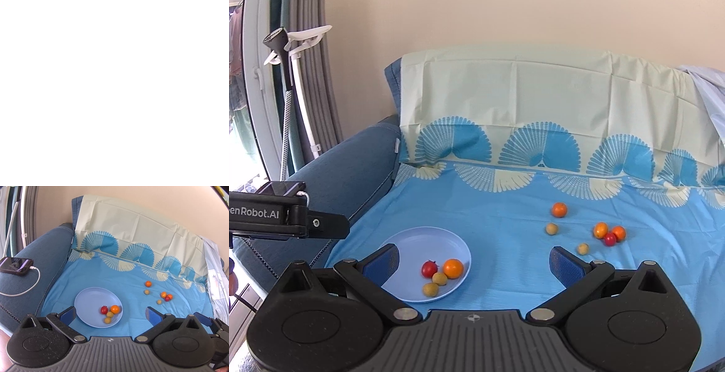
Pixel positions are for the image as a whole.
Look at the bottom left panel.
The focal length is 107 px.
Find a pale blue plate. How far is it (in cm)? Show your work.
Position in the image: (88, 299)
Opposite edges: (74, 299), (122, 315)
Span in the image = √((122 − 74)² + (315 − 299)²) = 51 px
Physical span ≈ 19.4 cm
Distance from the camera = focal length × physical span / span in the image = 107 × 19.4 / 51 = 40.7 cm
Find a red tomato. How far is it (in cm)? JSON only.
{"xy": [104, 309], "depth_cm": 39.7}
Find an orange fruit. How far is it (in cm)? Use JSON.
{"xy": [114, 309], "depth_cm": 40.6}
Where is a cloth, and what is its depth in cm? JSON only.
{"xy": [128, 274], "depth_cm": 65.1}
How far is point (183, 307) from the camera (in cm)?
55.4
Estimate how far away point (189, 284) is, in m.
0.770
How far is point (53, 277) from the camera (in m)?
0.427
